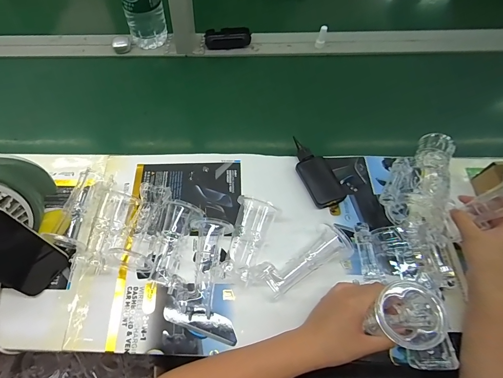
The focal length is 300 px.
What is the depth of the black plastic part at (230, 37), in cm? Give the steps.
Opposite edges: (204, 39), (251, 37)
True span: about 11.7 cm
Apparent span = sqrt((251 - 204)^2 + (39 - 37)^2) = 47 px
Distance from the camera = focal length * true span / apparent span = 300 * 11.7 / 47 = 74.7 cm
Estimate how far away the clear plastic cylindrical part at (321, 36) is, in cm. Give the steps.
Opposite edges: (326, 25), (317, 48)
True span: about 6.0 cm
Apparent span = sqrt((326 - 317)^2 + (48 - 25)^2) = 25 px
Distance from the camera = focal length * true span / apparent span = 300 * 6.0 / 25 = 72.0 cm
